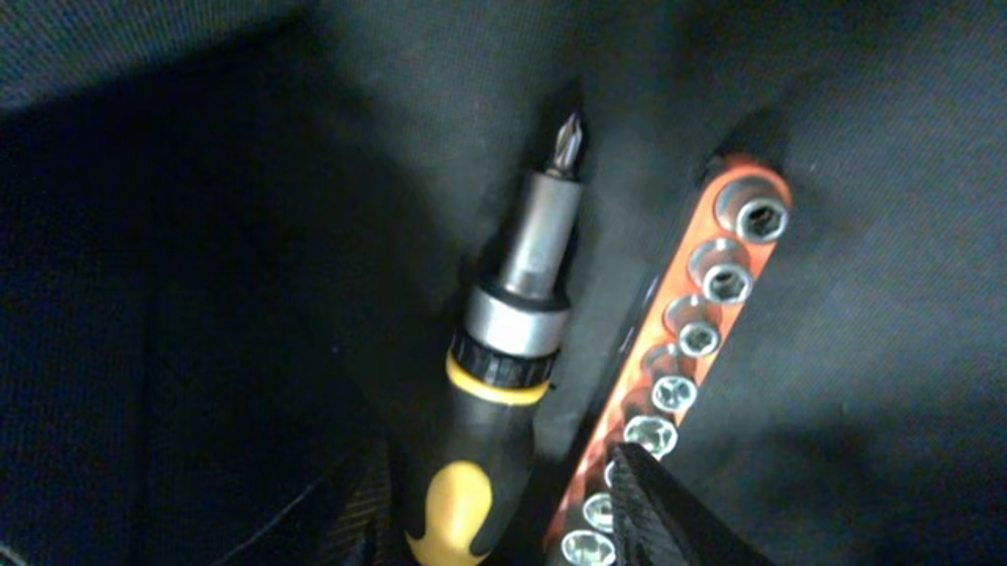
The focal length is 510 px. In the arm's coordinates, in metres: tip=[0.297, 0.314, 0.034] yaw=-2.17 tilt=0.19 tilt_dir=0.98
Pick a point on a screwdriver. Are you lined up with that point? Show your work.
Screwdriver: at (504, 329)
Where the gripper would land: (513, 412)
Offset right in the image ≈ -0.003 m
Offset up in the image ≈ 0.019 m
Image right, in the arm's axes = (cos(yaw), sin(yaw)) = (cos(-2.17), sin(-2.17)) = (-0.564, -0.826)
Image up, in the arm's axes = (-sin(yaw), cos(yaw)) = (0.826, -0.564)
Move = offset right × image right + offset up × image up = -0.003 × (-0.564, -0.826) + 0.019 × (0.826, -0.564) = (0.017, -0.008) m
Goal = tip + move = (0.297, 0.314) + (0.017, -0.008) = (0.314, 0.306) m
Length of the move = √(0.017² + (-0.008)²) = 0.019 m
Lined up (within 0.02 m)? 0.019 < 0.02, so yes
